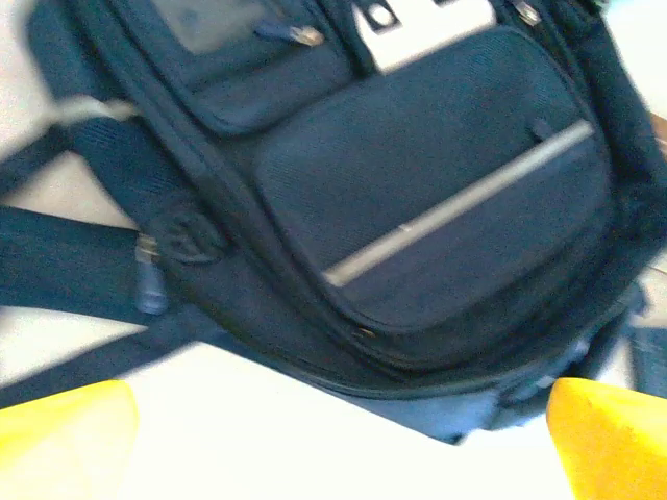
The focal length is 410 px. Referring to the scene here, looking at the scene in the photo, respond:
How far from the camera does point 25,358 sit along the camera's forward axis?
0.794 ft

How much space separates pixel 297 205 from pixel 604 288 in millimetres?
200

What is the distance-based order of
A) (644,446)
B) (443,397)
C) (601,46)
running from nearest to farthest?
(644,446), (443,397), (601,46)

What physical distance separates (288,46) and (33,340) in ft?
0.81

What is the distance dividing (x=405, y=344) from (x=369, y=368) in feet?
0.08

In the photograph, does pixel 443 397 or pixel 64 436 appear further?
pixel 443 397

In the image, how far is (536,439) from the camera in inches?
11.80

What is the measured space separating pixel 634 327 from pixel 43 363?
0.43m

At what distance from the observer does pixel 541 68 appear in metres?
0.29

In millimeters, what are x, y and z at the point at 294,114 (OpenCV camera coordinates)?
(-25, -85, 257)

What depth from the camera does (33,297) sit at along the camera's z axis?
0.776 ft

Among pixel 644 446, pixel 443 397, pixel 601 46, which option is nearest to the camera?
pixel 644 446

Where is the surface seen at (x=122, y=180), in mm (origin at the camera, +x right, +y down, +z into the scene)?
(-121, -39, 233)

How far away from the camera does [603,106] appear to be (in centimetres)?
31.0

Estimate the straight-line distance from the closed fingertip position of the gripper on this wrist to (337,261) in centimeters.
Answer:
14.3

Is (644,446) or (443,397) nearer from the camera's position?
(644,446)

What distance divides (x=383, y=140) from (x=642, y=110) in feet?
0.67

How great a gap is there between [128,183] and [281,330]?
12.1cm

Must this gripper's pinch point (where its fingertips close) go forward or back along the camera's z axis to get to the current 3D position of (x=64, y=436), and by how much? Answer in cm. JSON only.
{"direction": "back", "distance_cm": 2.2}

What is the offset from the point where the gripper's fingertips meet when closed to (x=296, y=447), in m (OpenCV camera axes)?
(-0.026, 0.093, 0.169)

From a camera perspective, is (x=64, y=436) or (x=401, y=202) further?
(x=401, y=202)

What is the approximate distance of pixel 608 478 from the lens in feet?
0.24

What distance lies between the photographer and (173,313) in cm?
24.2

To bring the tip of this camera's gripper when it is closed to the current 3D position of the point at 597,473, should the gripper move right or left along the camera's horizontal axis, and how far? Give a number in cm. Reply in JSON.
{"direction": "right", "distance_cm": 4.9}

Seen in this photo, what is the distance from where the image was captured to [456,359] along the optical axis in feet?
0.76

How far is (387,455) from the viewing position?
0.899 ft

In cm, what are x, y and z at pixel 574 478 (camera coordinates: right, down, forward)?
(5.0, 4.8, 8.5)
